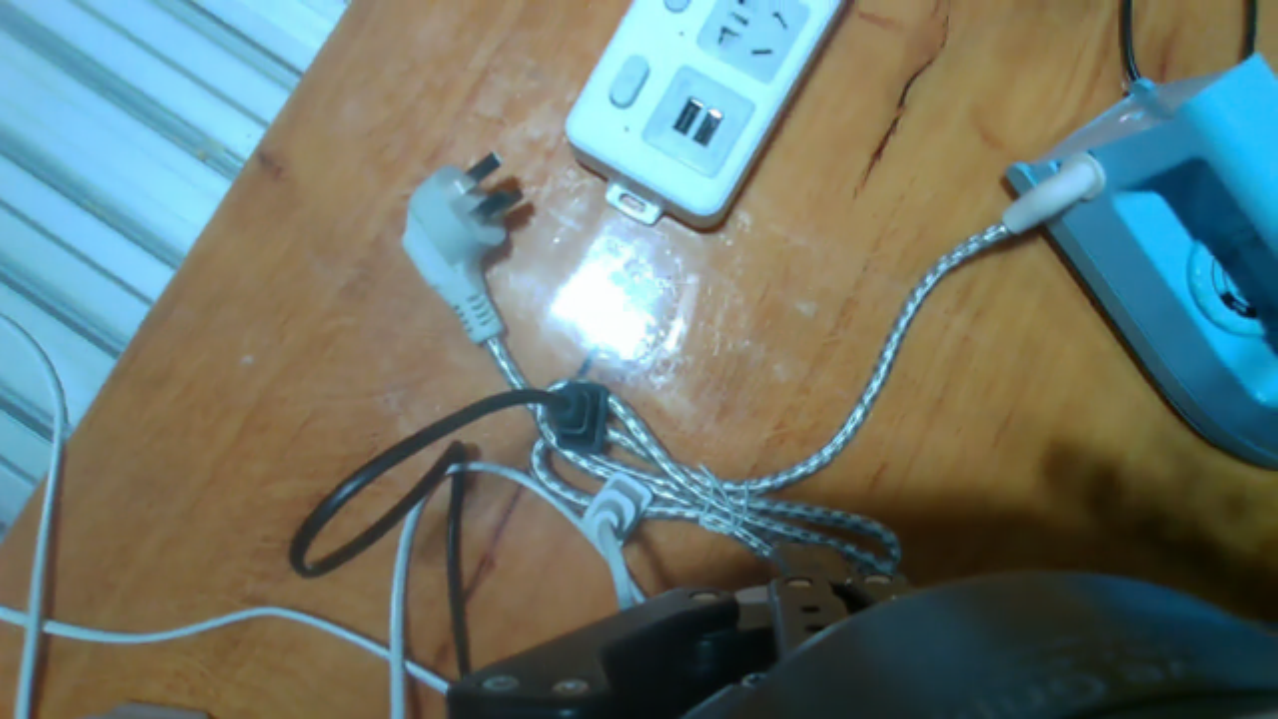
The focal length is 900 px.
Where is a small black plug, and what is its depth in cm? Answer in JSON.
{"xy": [580, 420], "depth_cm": 33.4}
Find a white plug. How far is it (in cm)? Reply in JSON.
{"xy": [454, 230], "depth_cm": 34.6}
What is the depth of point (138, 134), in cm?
38.5
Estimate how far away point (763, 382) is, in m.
0.374
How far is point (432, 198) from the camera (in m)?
0.345
